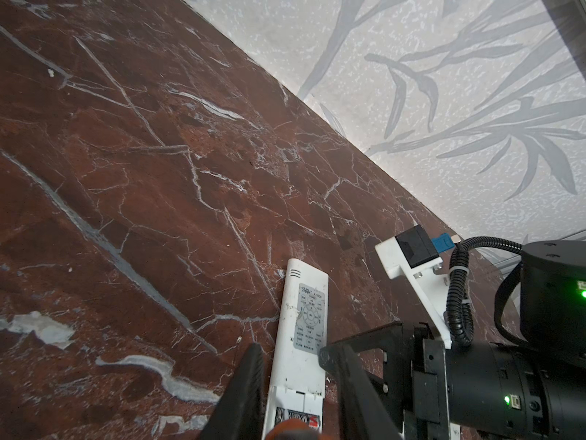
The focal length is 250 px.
(1) Which one's nearer, the spot at pixel (574,355) or the spot at pixel (403,29)?
Solution: The spot at pixel (574,355).
(2) Which one's nearer, the spot at pixel (508,261) or the spot at pixel (340,114)?
Solution: The spot at pixel (340,114).
(3) Which one's nearer, the spot at pixel (440,388) or the spot at pixel (199,106)?
Solution: The spot at pixel (440,388).
(4) depth of the spot at pixel (86,178)
Answer in cm.
Solution: 21.2 centimeters.
(5) Not the pixel distance, the real one: how far is the spot at pixel (574,355) from the spot at pixel (508,261)? Answer in cm.
Solution: 80.6 centimeters.
(6) Report the point-to-point distance between the spot at pixel (440,388) and the spot at pixel (199,106). Answer in cm.
Solution: 36.7 centimeters.
